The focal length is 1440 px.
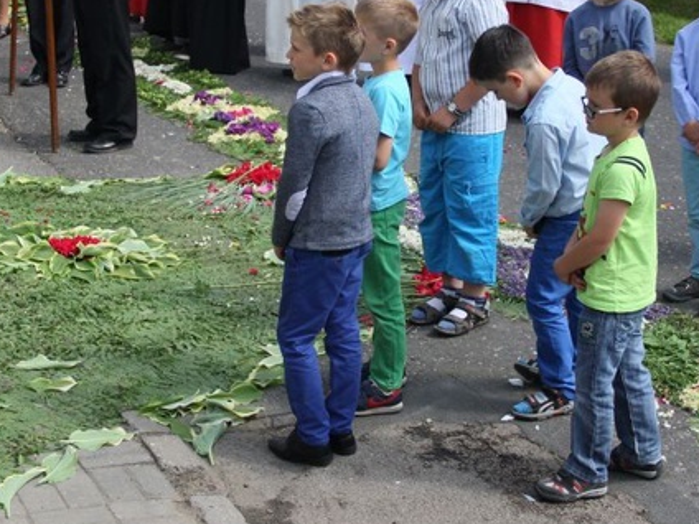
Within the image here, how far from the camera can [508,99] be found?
5452 mm

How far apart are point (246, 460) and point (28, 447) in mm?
770

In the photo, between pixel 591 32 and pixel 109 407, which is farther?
pixel 591 32

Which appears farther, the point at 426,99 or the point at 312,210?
the point at 426,99

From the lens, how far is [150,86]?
1179 cm

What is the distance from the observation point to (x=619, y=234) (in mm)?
4830

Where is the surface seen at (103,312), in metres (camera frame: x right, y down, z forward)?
(-1.11, 0.23, 6.56)

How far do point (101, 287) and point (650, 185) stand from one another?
3.00 metres

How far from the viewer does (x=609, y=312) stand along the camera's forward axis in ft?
15.8

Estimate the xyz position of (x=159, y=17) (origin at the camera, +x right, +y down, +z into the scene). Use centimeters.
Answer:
(-181, -233, 1371)

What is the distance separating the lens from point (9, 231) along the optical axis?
7.55 metres

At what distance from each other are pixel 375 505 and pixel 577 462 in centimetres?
71

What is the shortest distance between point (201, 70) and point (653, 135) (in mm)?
4081

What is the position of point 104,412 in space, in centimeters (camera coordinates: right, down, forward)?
(-93, 57, 551)

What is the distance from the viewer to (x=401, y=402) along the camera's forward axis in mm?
5756

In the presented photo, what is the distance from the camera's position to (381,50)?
5.54 m

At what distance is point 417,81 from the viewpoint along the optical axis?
651 centimetres

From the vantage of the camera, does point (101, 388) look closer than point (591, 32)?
Yes

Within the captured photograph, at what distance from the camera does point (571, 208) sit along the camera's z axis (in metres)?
5.54

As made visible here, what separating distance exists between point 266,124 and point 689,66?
12.7 ft

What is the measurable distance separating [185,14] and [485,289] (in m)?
7.47
